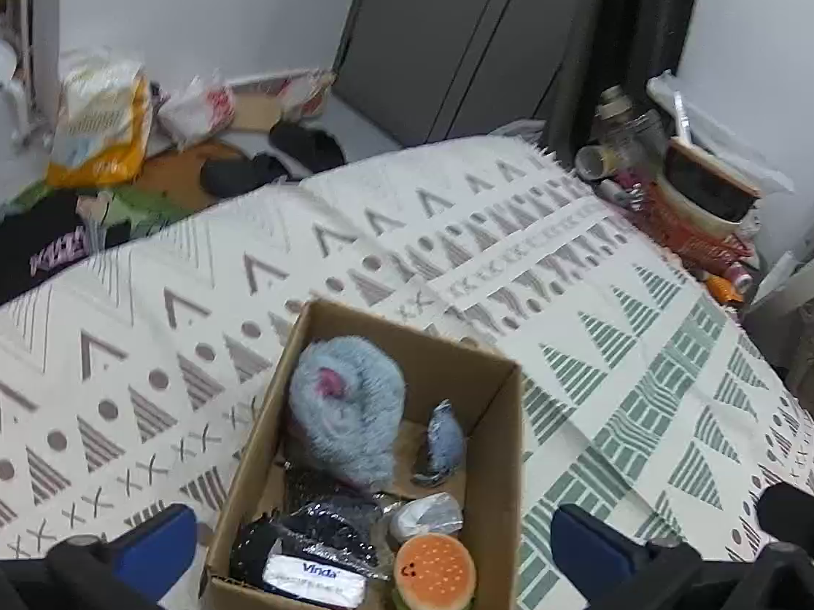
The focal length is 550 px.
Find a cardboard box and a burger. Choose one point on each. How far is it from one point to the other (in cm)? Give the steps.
Cardboard box: at (508, 470), depth ≈ 32.3 cm
Burger: at (433, 578), depth ≈ 30.5 cm
Difference in the image plane ≈ 7.8 cm
Depth difference = 32.3 - 30.5 = 1.8 cm
Straight-line distance = √(difference in the image plane² + depth difference²) = √(7.8² + 1.8²) = 8.0 cm
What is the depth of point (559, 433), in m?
0.449
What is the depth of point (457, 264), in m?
0.557
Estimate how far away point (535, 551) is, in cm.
38.4
